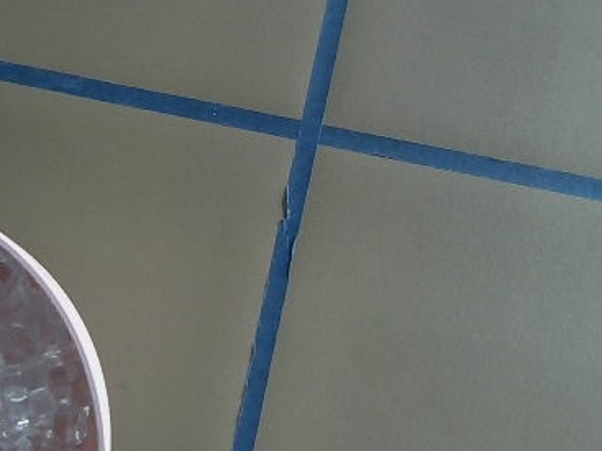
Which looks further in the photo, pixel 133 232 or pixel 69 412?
pixel 133 232

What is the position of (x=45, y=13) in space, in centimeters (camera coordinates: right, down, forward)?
(-12.9, -10.7, 37.0)

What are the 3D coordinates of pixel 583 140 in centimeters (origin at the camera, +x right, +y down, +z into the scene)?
(13.4, -4.1, 37.5)

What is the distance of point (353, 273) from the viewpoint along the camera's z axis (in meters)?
0.372

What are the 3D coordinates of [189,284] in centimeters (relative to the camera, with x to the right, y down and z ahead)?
(-5.5, 2.9, 37.0)

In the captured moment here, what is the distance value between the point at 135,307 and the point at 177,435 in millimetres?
65

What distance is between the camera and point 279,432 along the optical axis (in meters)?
0.370

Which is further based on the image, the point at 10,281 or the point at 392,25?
the point at 392,25

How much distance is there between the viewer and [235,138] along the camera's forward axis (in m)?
0.371

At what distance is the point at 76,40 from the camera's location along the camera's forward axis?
1.213 ft

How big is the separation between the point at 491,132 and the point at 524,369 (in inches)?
4.48

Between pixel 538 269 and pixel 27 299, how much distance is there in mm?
236

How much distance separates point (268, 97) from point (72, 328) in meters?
0.156

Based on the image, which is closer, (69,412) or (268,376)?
(69,412)

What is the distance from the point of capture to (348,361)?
0.371m

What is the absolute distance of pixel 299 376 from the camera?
14.59 inches

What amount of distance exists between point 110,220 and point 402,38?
169 mm

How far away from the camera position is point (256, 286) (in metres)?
0.371

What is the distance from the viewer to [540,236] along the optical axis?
14.73 inches

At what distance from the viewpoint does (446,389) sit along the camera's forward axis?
37.2 cm

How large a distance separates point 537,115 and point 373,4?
0.314 ft
